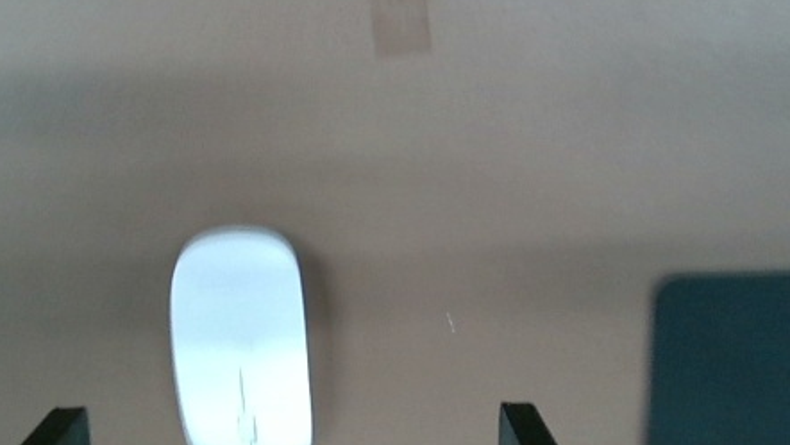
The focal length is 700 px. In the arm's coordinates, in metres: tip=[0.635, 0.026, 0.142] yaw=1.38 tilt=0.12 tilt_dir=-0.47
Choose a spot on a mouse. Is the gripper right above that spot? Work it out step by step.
Mouse: at (238, 335)
Where the gripper would land: (328, 230)
Gap right in the image ≈ -0.039 m
Gap up in the image ≈ -0.042 m
Image right, in the arm's axes = (cos(yaw), sin(yaw)) = (cos(1.38), sin(1.38)) = (0.190, 0.982)
Image up, in the arm's axes = (-sin(yaw), cos(yaw)) = (-0.982, 0.190)
Move = gap right × image right + gap up × image up = -0.039 × (0.190, 0.982) + (-0.042) × (-0.982, 0.190) = (0.034, -0.046) m
Goal = tip + move = (0.635, 0.026) + (0.034, -0.046) = (0.669, -0.020) m
Length of the move = √(0.034² + (-0.046)²) = 0.057 m
Lined up (within 0.02 m)? 0.057 ≥ 0.02, so no
